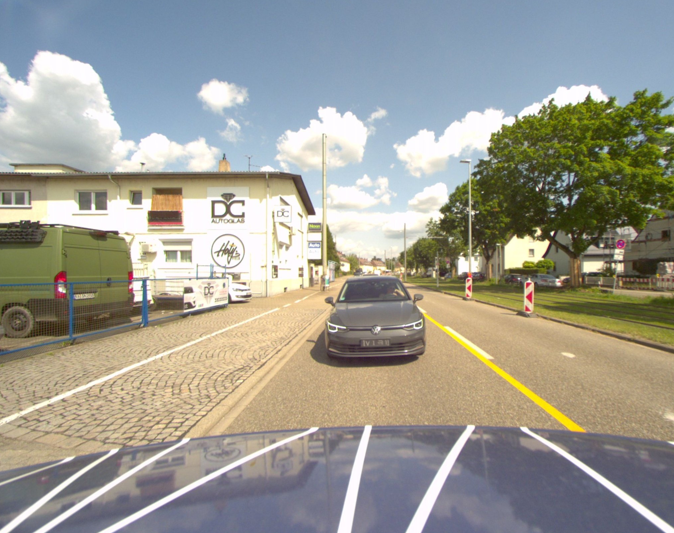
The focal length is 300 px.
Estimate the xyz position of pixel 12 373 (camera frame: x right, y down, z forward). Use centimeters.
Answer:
(-525, 175, 554)

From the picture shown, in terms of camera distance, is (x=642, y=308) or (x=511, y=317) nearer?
(x=511, y=317)

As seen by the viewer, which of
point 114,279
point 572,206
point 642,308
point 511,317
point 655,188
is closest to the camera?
point 114,279

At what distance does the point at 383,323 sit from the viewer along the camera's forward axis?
4.88 meters

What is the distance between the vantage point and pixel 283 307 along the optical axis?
1438 centimetres

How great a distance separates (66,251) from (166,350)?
3.47m

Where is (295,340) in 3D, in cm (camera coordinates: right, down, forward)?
(-96, 183, 755)

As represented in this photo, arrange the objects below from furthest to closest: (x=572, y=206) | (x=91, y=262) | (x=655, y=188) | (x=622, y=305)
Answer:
(x=572, y=206)
(x=655, y=188)
(x=622, y=305)
(x=91, y=262)

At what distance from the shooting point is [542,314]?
1028cm

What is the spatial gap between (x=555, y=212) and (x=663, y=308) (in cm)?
1334

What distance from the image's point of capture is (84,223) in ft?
64.7

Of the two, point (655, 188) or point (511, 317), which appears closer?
point (511, 317)

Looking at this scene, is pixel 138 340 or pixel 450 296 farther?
pixel 450 296

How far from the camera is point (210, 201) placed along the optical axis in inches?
741

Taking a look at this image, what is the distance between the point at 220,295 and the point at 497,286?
2720cm

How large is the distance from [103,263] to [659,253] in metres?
42.8

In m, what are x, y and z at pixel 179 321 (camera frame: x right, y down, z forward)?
(-5.00, 1.80, 10.41)

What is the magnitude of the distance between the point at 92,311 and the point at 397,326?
6567 mm

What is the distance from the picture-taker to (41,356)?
252 inches

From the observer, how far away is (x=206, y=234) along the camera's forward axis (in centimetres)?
1890

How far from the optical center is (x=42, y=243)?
24.2ft

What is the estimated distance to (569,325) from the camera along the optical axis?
8.10 metres

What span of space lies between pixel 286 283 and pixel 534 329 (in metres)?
16.1
